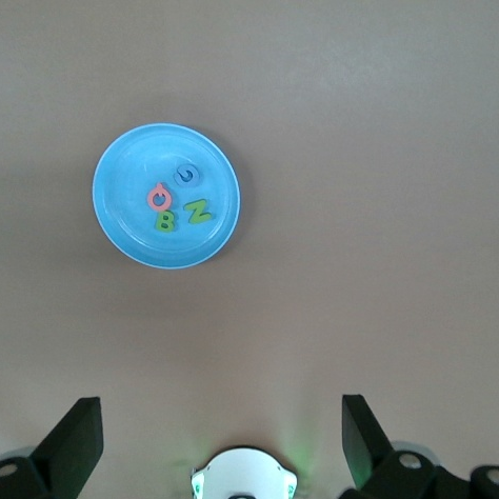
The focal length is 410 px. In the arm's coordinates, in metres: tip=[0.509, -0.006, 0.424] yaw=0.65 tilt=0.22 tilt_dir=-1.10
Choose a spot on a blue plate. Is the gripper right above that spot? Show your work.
Blue plate: pixel (165, 188)
Where the gripper would land: (249, 198)
Error right in the picture ≈ -0.115 m
Error up in the picture ≈ 0.014 m
Picture right, in the arm's axes = (cos(yaw), sin(yaw)) = (cos(0.65), sin(0.65)) = (0.796, 0.605)
Picture up, in the arm's axes = (-sin(yaw), cos(yaw)) = (-0.605, 0.796)
Move = error right × picture right + error up × picture up = -0.115 × (0.796, 0.605) + 0.014 × (-0.605, 0.796) = (-0.100, -0.058) m
Goal = tip + move = (0.509, -0.006) + (-0.100, -0.058) = (0.409, -0.064) m
Distance to move = √((-0.100)² + (-0.058)²) = 0.116 m
Lined up (within 0.02 m)? 0.116 ≥ 0.02, so no
